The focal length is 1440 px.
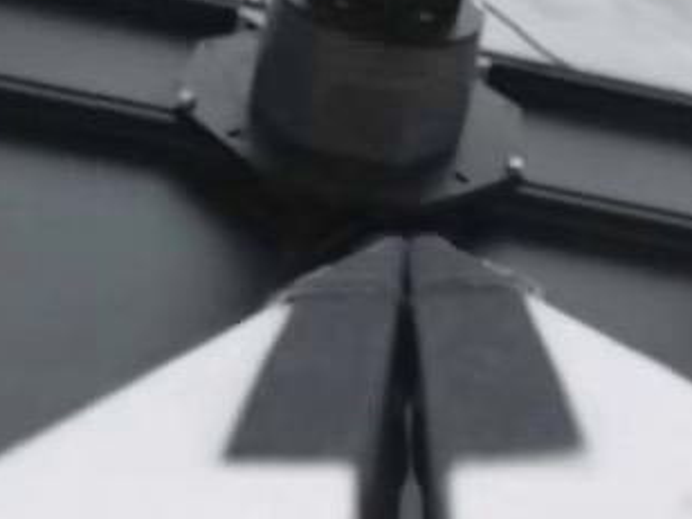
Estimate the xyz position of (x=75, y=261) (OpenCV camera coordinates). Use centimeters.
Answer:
(-13.0, 0.1, 70.1)

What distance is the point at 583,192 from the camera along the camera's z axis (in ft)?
2.677

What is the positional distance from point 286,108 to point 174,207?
0.279 feet

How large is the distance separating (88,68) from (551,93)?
298 mm

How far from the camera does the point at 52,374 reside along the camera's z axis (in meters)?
0.632

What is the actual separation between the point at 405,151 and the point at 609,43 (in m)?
0.306

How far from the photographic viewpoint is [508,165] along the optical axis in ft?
2.650

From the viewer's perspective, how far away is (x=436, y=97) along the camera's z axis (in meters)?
0.773

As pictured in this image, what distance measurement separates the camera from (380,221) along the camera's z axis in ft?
2.520

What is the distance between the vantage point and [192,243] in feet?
2.397

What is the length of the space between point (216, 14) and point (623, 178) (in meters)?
0.284

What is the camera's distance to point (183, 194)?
0.766 m

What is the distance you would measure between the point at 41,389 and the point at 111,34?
1.114ft

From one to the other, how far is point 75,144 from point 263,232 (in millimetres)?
121

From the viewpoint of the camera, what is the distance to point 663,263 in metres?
0.792

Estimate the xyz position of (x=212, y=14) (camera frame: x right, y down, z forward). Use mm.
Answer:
(-87, -160, 935)

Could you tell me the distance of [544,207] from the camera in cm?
80.4

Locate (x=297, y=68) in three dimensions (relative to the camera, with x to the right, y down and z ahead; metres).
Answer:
(-0.026, -0.103, 0.772)
